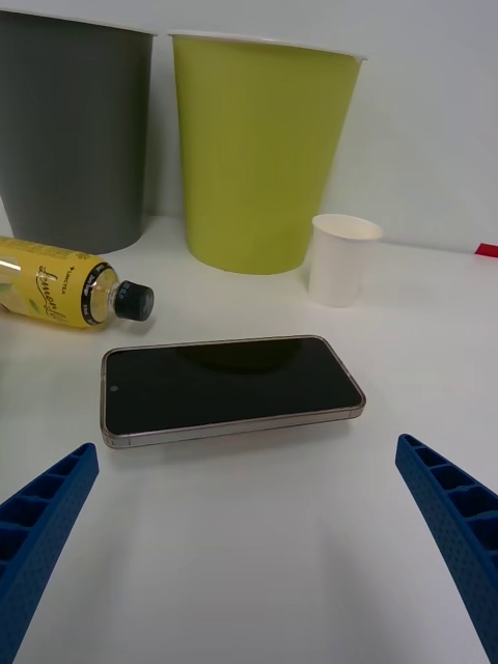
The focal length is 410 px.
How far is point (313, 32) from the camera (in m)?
0.49
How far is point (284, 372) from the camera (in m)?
0.27
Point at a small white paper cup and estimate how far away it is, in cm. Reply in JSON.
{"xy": [343, 259], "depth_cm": 39.8}
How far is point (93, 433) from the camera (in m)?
0.26
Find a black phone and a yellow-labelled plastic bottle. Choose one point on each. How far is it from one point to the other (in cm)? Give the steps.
Black phone: at (231, 386), depth ~ 25.8 cm
Yellow-labelled plastic bottle: at (57, 283), depth ~ 32.0 cm
Gap across the image ~ 15.8 cm
Depth gap = 32.0 - 25.8 = 6.2 cm
Distance = sqrt(gap across the image**2 + depth gap**2) = sqrt(15.8**2 + 6.2**2) = 17.0 cm
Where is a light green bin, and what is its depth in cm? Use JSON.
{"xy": [257, 151], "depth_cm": 40.0}
